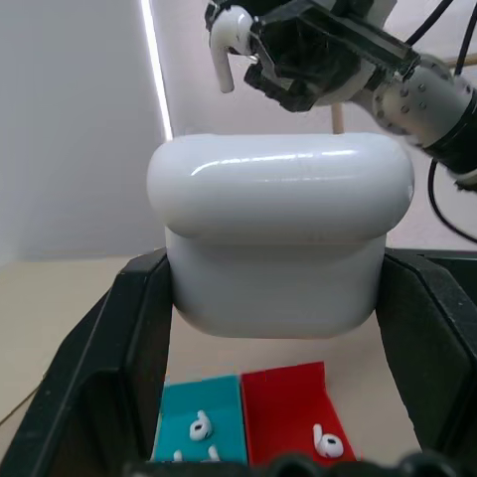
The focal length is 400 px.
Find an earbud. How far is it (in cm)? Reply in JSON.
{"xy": [329, 446], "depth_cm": 26.2}
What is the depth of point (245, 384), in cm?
31.9
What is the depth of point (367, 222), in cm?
7.4
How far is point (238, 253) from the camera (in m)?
0.086
